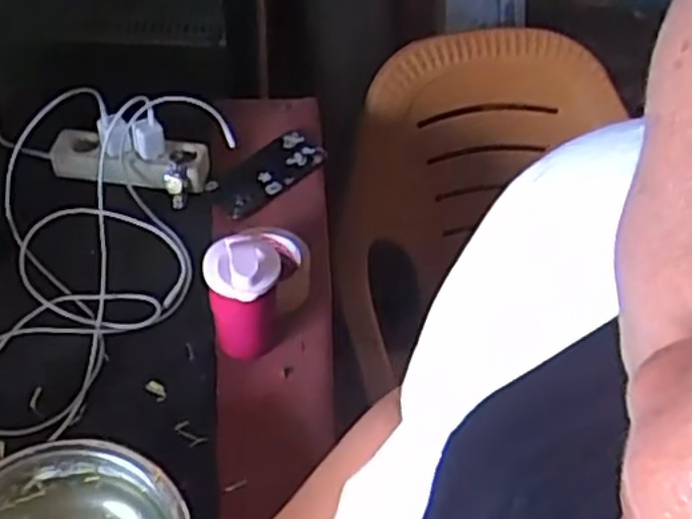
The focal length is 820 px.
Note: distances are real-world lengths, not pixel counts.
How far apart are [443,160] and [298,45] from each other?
21.53 inches

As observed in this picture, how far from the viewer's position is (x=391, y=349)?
135.5cm

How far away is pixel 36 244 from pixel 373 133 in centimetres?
52.9

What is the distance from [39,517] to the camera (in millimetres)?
746

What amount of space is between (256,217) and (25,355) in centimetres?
31.7

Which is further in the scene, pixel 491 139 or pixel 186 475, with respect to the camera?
pixel 491 139

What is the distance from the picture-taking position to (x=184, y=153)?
105.4cm

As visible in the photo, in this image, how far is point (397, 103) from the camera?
4.089ft

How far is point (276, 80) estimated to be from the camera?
1.74m

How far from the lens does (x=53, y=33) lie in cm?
123.6

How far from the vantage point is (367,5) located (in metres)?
1.71

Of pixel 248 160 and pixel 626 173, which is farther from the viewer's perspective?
pixel 248 160

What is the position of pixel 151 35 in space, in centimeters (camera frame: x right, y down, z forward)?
(-31.9, -36.7, 132.5)

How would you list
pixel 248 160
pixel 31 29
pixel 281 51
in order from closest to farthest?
pixel 248 160 < pixel 31 29 < pixel 281 51

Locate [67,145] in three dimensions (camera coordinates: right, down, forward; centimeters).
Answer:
(-36.9, -15.1, 106.9)

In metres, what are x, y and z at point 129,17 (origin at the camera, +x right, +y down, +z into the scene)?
(-0.344, -0.385, 1.289)

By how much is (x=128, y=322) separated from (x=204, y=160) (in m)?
0.25

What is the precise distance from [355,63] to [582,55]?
0.61 m

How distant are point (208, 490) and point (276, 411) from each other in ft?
0.35

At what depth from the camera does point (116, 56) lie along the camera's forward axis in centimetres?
131.4

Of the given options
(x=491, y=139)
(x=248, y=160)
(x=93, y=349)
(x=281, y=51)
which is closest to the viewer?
(x=93, y=349)

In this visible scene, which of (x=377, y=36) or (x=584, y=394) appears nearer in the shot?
(x=584, y=394)

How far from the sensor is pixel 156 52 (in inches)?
52.86
